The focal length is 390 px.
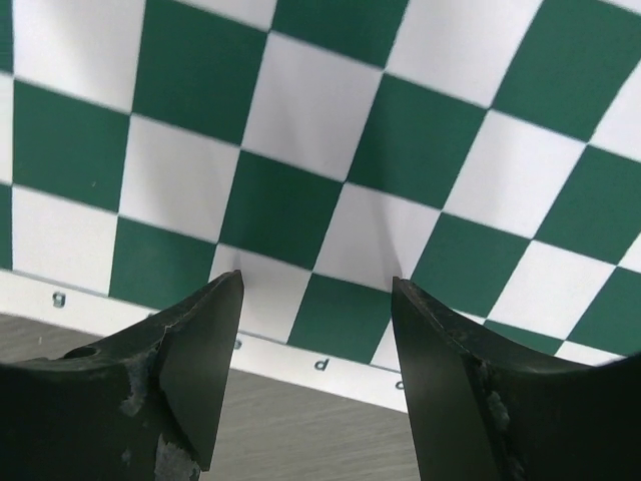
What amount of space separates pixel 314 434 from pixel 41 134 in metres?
0.168

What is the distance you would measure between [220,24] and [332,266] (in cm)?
8.7

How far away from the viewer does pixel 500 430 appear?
0.062m

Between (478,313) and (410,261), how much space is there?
0.123 ft

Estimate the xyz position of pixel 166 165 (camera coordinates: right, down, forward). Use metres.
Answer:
(-0.053, -0.025, 0.132)

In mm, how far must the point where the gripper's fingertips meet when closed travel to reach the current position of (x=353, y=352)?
36

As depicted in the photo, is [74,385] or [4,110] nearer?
[74,385]

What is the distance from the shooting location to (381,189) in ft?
0.444

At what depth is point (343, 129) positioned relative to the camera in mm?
127

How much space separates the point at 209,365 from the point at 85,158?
8.4 centimetres

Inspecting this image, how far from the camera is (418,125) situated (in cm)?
12.7

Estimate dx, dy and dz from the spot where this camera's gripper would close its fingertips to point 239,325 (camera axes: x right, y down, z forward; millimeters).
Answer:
(-31, 17, 10)

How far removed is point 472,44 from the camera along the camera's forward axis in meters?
0.117

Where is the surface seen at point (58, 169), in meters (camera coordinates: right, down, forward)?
(-0.092, -0.025, 0.136)

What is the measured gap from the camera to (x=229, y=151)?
0.131m

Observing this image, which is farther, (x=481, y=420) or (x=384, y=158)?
(x=384, y=158)

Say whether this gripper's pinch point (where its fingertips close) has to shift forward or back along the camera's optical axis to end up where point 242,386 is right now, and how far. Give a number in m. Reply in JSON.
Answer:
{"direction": "forward", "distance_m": 0.026}

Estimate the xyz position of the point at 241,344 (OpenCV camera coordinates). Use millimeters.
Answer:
(-33, 43, 163)

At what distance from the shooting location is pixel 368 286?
0.151 m

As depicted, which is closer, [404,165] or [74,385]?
[74,385]

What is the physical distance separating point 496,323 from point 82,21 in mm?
179

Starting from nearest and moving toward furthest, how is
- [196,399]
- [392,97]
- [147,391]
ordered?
1. [147,391]
2. [196,399]
3. [392,97]

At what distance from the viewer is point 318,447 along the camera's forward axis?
19.1 centimetres

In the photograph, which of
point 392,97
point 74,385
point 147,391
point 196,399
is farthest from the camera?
point 392,97

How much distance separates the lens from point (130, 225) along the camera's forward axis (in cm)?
14.2

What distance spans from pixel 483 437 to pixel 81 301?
15.5cm

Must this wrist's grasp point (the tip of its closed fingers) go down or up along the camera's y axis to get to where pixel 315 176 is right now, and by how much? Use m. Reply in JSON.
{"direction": "up", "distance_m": 0.039}
